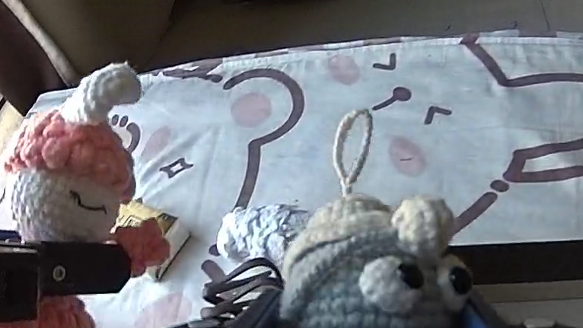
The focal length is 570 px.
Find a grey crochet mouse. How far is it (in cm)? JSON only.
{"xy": [373, 286], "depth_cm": 11.6}
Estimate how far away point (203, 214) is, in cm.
47.2
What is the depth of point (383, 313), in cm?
11.7
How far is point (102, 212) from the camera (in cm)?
17.9
